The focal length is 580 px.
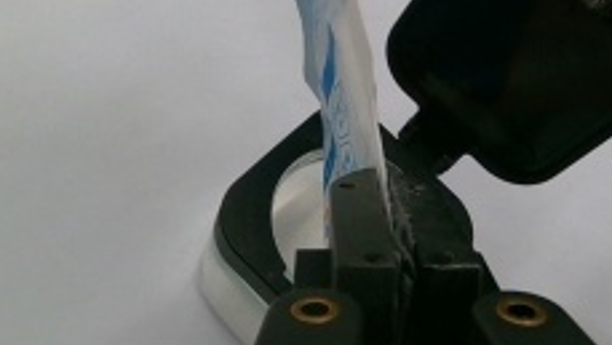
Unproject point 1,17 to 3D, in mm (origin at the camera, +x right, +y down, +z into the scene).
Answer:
(-142, -72, 279)

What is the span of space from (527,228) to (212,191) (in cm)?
16.9

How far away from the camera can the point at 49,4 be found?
288 mm

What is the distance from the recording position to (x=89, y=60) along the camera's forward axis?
0.923 ft

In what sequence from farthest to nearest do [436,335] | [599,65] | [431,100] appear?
[431,100]
[599,65]
[436,335]

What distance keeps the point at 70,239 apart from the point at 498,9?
18.7cm

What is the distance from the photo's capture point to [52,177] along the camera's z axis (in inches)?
9.95

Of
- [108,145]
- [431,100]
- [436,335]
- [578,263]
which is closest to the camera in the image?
[436,335]

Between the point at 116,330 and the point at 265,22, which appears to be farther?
the point at 265,22

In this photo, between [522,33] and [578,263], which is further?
[578,263]

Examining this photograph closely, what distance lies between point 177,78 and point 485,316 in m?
0.242

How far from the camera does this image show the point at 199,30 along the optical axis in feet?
1.002

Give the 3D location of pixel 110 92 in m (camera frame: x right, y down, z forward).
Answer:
(-0.091, -0.037, 0.277)

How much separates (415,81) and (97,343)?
15.9 centimetres

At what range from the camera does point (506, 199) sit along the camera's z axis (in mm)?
314

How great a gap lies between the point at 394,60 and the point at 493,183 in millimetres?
142

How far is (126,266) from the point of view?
0.245 meters

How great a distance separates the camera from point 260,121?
11.51 inches

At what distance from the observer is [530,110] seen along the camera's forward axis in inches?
7.16

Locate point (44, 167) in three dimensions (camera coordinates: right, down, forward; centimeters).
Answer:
(-11.3, -0.2, 25.4)

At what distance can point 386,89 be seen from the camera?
12.69 inches

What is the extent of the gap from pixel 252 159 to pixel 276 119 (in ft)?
0.087

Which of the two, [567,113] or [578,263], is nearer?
[567,113]
